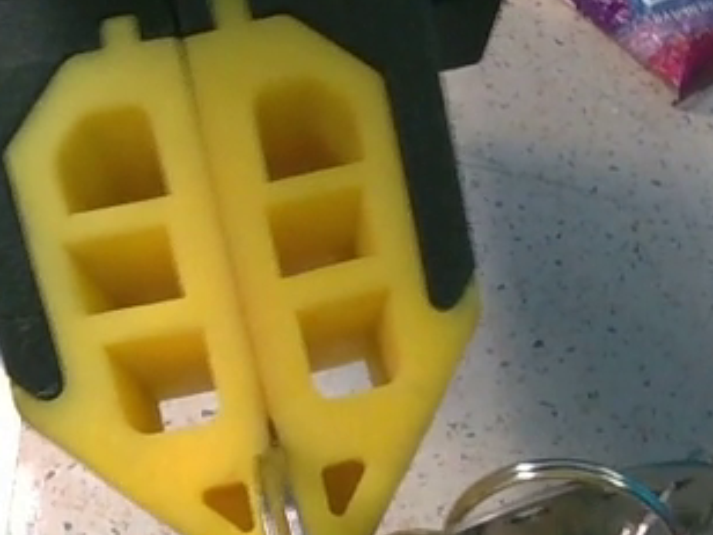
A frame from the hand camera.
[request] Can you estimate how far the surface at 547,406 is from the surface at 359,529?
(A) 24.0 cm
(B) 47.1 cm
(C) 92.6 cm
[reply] (A) 24.0 cm
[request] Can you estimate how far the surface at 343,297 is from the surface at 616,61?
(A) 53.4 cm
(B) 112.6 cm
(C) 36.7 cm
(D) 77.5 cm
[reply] (C) 36.7 cm
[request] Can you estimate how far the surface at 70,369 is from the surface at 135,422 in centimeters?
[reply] 0.9 cm
